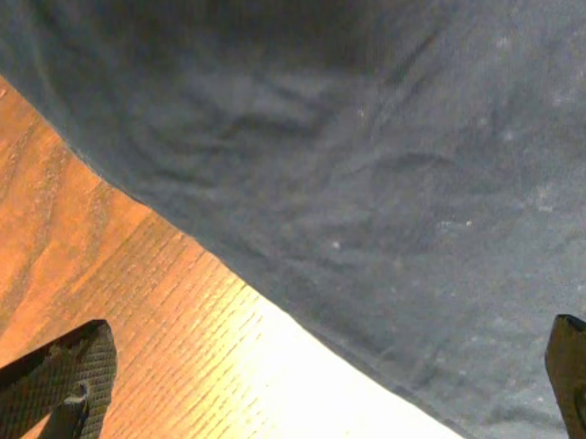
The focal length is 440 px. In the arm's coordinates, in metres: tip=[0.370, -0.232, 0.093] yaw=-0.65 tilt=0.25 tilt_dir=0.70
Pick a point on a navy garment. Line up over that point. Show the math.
Navy garment: pixel (444, 132)
Going straight down, the gripper lands at: (316, 233)
Error right in the image ≈ 0.052 m
Error up in the image ≈ 0.044 m
Image right, in the arm's axes = (cos(yaw), sin(yaw)) = (cos(-0.65), sin(-0.65)) = (0.796, -0.605)
Image up, in the arm's axes = (-sin(yaw), cos(yaw)) = (0.605, 0.796)
Move = error right × image right + error up × image up = 0.052 × (0.796, -0.605) + 0.044 × (0.605, 0.796) = (0.068, 0.004) m
New position = tip + move = (0.370, -0.232) + (0.068, 0.004) = (0.438, -0.228) m
Distance to move = √(0.068² + 0.004²) = 0.068 m
Lined up before the move (within 0.02 m)? 0.068 ≥ 0.02, so no
